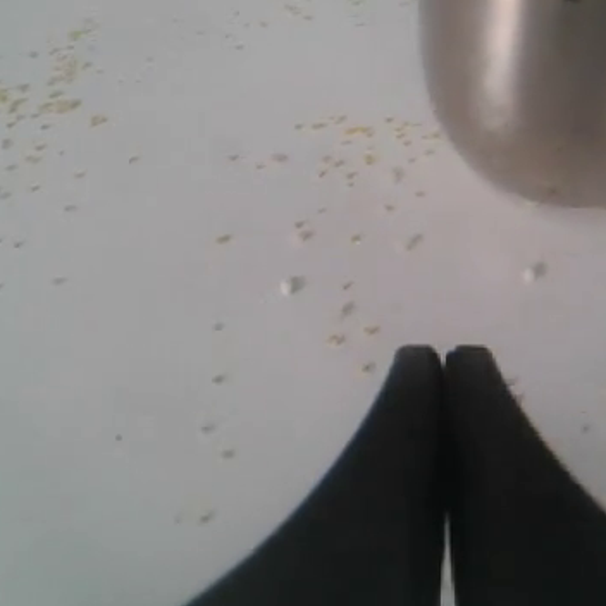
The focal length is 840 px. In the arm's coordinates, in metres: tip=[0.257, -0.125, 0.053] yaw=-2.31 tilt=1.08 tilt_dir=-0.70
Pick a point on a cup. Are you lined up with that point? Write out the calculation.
Cup: pixel (587, 74)
Where the gripper would land, going straight down: (455, 532)
Error right in the image ≈ 0.028 m
Error up in the image ≈ 0.064 m
Image right, in the arm's axes = (cos(yaw), sin(yaw)) = (cos(-2.31), sin(-2.31)) = (-0.674, -0.739)
Image up, in the arm's axes = (-sin(yaw), cos(yaw)) = (0.739, -0.674)
Move = error right × image right + error up × image up = 0.028 × (-0.674, -0.739) + 0.064 × (0.739, -0.674) = (0.028, -0.064) m
New position = tip + move = (0.257, -0.125) + (0.028, -0.064) = (0.285, -0.189) m
Distance to move = √(0.028² + (-0.064)²) = 0.070 m
Lined up (within 0.02 m)? 0.070 ≥ 0.02, so no
